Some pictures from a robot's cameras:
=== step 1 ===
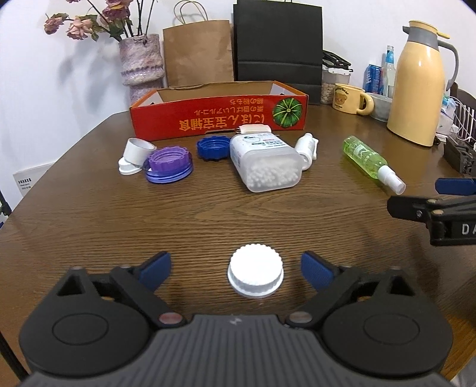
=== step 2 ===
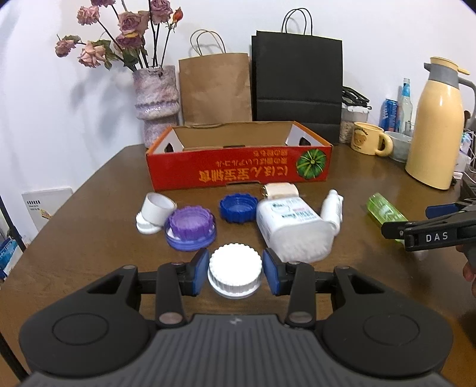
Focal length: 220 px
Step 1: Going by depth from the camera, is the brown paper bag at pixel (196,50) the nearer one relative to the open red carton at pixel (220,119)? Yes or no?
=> No.
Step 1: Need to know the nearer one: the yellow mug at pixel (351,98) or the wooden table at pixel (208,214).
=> The wooden table.
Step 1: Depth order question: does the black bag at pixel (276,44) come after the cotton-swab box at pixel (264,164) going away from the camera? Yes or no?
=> Yes.
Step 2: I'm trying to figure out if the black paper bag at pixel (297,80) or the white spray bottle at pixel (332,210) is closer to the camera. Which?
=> The white spray bottle.
